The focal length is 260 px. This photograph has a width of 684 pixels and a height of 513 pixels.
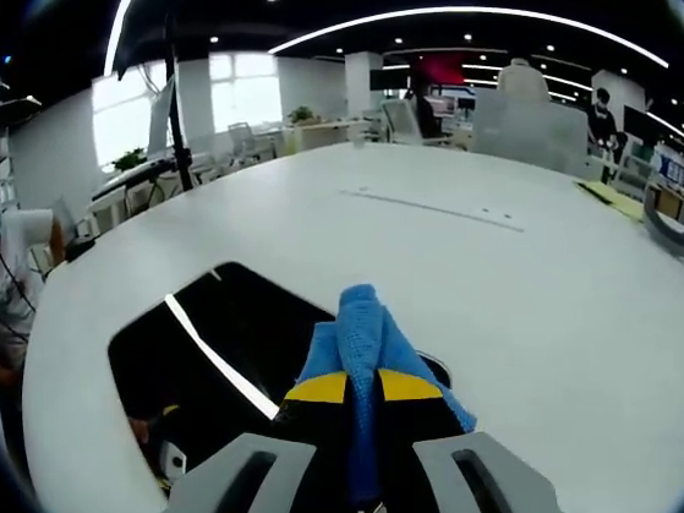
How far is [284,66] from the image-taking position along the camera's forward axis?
4594 millimetres

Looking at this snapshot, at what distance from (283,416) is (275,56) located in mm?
6377

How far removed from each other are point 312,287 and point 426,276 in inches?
3.71

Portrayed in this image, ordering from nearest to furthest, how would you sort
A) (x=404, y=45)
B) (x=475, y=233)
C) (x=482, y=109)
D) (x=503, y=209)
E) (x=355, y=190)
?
(x=475, y=233)
(x=503, y=209)
(x=355, y=190)
(x=482, y=109)
(x=404, y=45)

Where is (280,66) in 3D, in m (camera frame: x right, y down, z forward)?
(-1.404, -4.233, 4.531)

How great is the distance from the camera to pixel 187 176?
0.758m

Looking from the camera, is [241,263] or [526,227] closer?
[241,263]

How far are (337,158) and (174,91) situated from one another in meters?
0.624

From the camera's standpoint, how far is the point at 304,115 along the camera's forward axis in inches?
149.21

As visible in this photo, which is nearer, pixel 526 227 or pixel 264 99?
pixel 526 227

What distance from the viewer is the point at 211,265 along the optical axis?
25.2 centimetres

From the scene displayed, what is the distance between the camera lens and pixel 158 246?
0.313 m

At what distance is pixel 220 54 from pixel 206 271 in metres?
5.670

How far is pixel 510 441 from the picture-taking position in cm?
8.2

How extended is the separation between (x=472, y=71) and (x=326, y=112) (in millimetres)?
4006

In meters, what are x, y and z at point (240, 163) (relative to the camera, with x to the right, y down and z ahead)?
(-1.704, -1.552, 3.900)

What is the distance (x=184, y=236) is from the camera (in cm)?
33.1

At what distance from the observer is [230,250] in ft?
0.910

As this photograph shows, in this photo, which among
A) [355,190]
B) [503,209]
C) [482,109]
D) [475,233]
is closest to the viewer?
[475,233]

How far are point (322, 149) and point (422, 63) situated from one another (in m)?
2.294

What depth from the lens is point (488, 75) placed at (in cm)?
455.0

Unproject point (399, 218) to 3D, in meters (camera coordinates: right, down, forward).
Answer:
(0.071, -0.047, 0.313)

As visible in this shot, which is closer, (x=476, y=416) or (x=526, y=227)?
(x=476, y=416)
